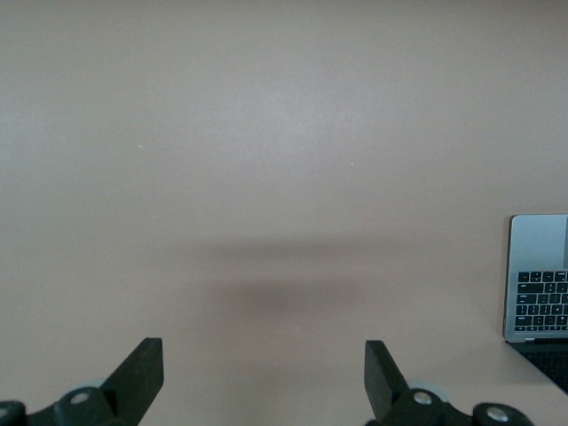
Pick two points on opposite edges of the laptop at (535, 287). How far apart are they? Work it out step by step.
Actual size ≈ 22.8 cm
Edge pixels: (535, 215), (535, 366)
Size in the image = 366 - 215 = 151 px
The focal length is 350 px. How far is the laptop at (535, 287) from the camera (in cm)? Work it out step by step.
Depth = focal length · actual size / size in the image = 350 · 22.8 / 151 = 52.8 cm
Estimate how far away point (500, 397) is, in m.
0.58
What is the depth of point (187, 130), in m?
0.53
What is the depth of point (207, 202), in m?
0.54
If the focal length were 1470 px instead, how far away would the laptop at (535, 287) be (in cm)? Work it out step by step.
Depth = focal length · actual size / size in the image = 1470 · 22.8 / 151 = 222.0 cm
